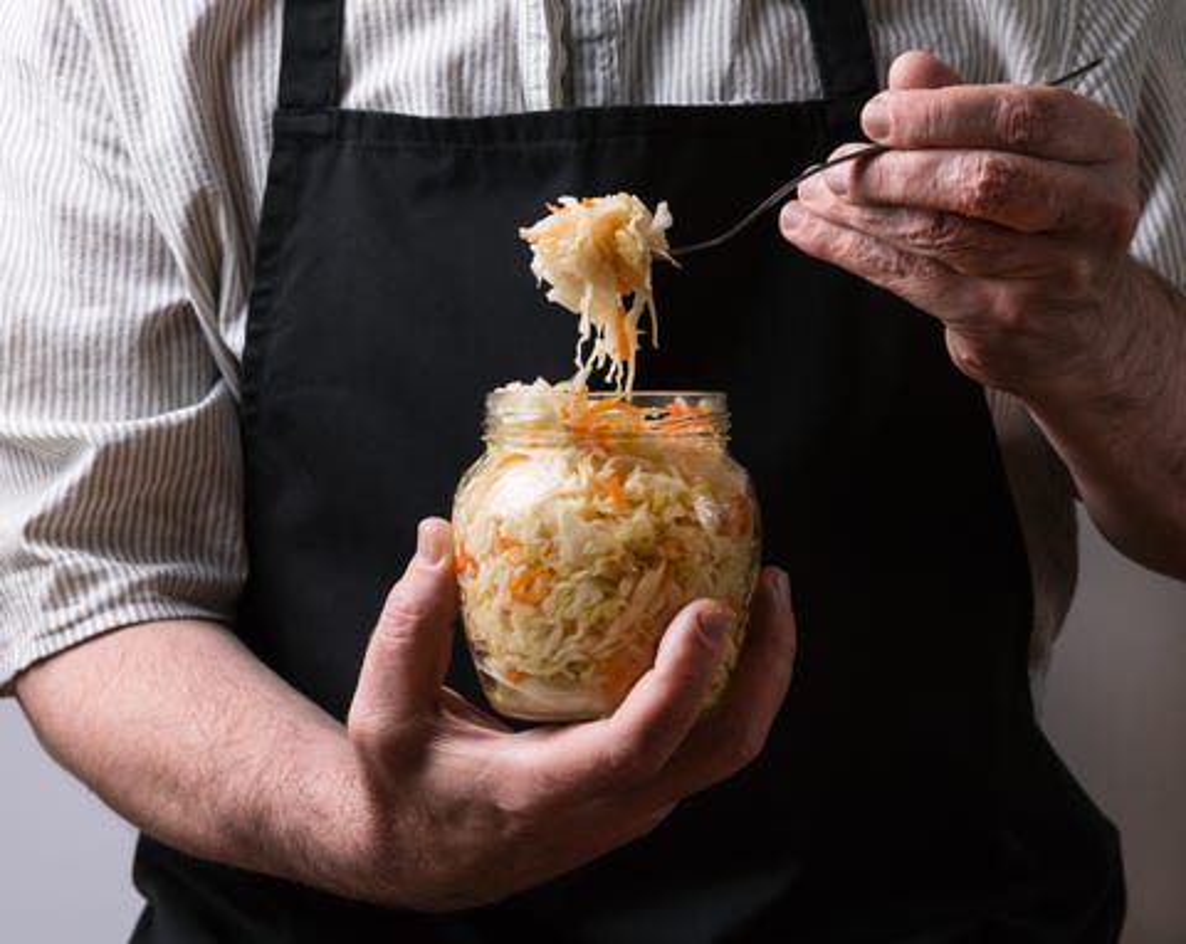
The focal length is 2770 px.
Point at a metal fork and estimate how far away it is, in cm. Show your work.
Location: (828, 164)
Endpoints: (670, 253), (1100, 60)
Span in pixels = √((1100 - 670)² + (253 - 60)²) = 471 px
True span ≈ 14.7 cm
Distance from the camera = focal length · true span / span in pixels = 2770 · 14.7 / 471 = 86.5 cm
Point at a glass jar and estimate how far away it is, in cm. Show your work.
Location: (596, 542)
Endpoints: (500, 712), (678, 394)
Span in pixels = √((678 - 500)² + (712 - 394)²) = 364 px
True span ≈ 10.8 cm
Distance from the camera = focal length · true span / span in pixels = 2770 · 10.8 / 364 = 82.2 cm
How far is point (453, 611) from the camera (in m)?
0.83
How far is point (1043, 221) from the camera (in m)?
0.85
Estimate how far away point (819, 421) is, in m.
1.00
